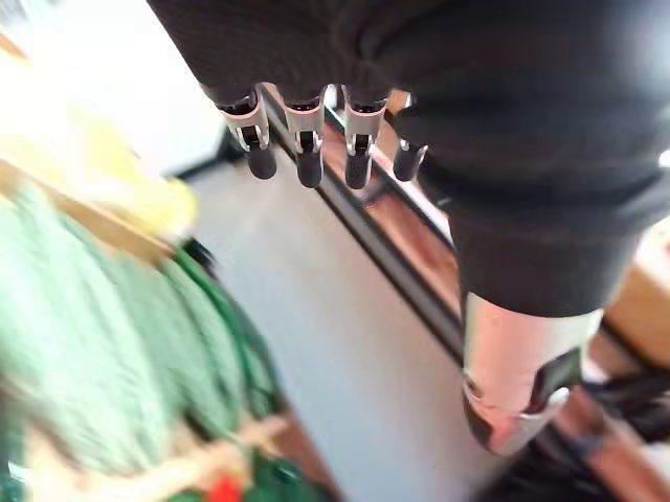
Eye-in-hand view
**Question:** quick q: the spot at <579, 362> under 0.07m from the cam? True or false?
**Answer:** false

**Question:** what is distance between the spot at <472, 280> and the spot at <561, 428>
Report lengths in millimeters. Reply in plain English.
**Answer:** The distance separating the spot at <472, 280> and the spot at <561, 428> is roughly 399mm.

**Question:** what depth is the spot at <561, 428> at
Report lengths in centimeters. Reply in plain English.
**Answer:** The distance between the lens and the spot at <561, 428> is 38.1cm.

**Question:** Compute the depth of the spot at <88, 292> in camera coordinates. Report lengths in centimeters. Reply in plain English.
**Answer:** The distance from the camera to the spot at <88, 292> is 37.3cm.

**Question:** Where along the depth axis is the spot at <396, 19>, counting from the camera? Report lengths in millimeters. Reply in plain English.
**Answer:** The distance from the camera to the spot at <396, 19> is 61mm.

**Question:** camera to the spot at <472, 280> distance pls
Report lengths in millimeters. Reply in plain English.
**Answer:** Looking through the camera, the spot at <472, 280> is about 110mm away.

